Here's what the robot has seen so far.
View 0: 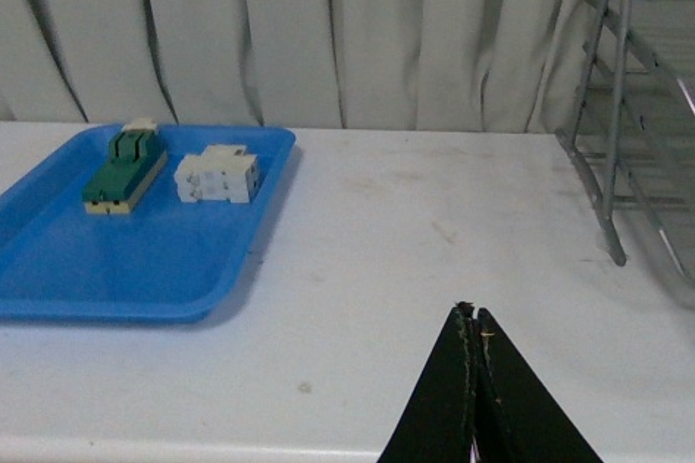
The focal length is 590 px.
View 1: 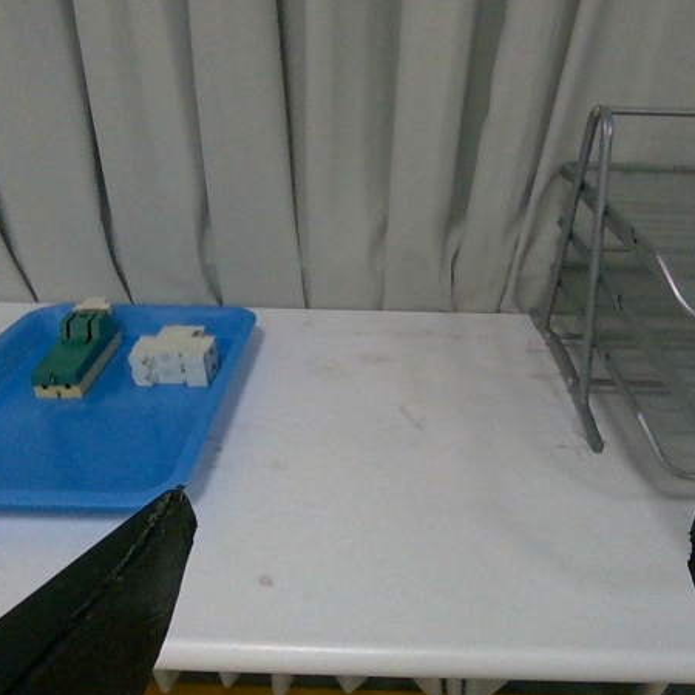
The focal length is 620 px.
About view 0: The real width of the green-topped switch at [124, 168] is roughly 5.6 centimeters.
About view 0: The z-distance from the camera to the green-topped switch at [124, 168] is 61.7 centimeters.
